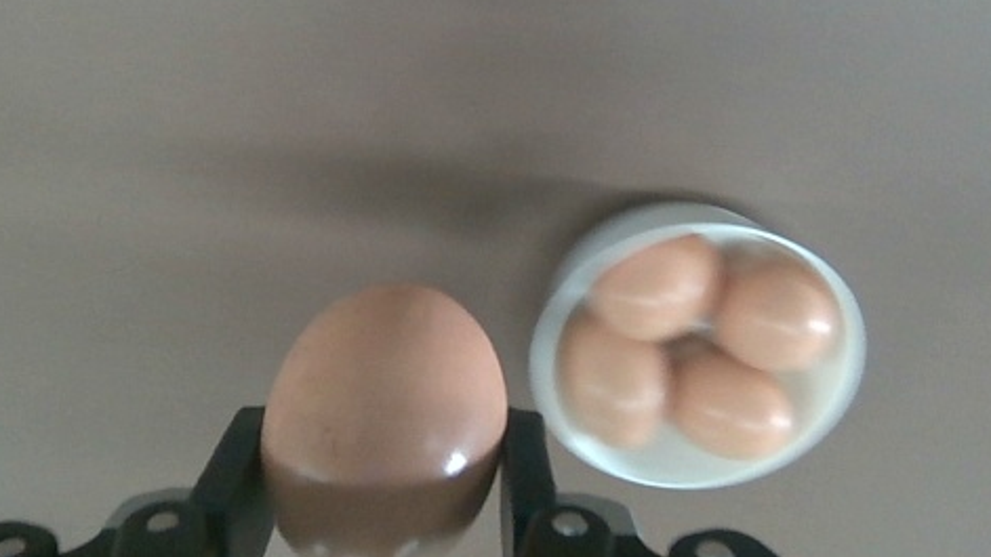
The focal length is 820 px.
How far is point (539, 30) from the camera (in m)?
0.30
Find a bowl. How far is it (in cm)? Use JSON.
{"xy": [832, 402], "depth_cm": 30.9}
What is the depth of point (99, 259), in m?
0.35
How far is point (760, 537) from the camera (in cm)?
39.0
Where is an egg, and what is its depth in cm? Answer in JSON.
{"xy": [386, 421], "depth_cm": 13.5}
